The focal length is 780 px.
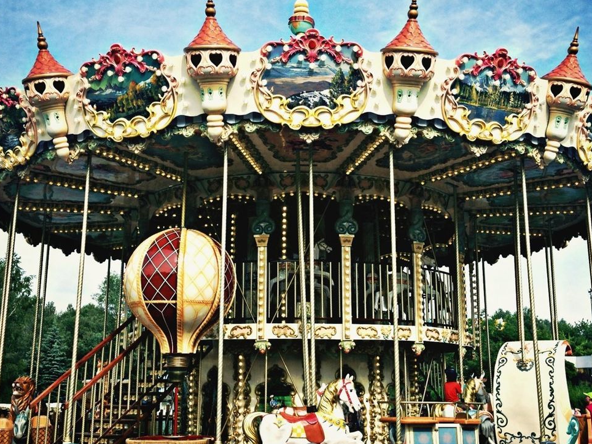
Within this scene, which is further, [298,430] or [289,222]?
[289,222]

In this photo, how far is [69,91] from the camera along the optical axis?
11.8 metres

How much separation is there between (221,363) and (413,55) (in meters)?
5.11

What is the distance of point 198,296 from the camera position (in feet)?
40.1

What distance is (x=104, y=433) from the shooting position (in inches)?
517

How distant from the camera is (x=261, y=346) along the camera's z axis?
13310mm

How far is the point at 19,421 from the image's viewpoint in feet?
39.7

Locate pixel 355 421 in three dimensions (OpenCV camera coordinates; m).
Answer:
(0.94, 3.14, 12.25)

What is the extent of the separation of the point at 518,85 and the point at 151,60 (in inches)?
212

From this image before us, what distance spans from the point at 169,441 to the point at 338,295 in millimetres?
4844

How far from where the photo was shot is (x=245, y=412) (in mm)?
13952

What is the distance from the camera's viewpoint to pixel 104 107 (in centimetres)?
1175

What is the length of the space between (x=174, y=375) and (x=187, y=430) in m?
2.73

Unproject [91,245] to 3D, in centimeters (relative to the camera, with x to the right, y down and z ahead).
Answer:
(-530, 61, 2028)

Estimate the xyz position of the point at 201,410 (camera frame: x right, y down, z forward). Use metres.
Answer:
(-1.76, 3.50, 14.44)

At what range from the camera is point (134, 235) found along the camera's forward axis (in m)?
17.2

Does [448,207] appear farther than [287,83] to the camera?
Yes

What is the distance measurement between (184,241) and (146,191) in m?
3.68

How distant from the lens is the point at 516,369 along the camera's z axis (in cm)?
1255

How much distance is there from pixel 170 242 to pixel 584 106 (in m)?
6.80

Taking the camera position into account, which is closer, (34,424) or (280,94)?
(280,94)
